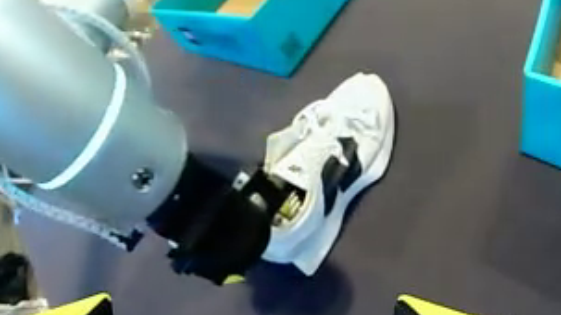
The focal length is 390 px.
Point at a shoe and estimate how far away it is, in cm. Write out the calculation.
Position in the image: (334, 151)
Endpoints: (272, 134), (358, 194)
Span in pixels = √((358 - 272)² + (194 - 134)²) = 105 px
Actual span ≈ 13.2 cm
Distance = focal length × actual span / span in pixels = 390 × 13.2 / 105 = 49.0 cm
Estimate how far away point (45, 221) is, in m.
0.873
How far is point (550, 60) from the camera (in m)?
0.384
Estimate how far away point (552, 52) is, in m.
0.385
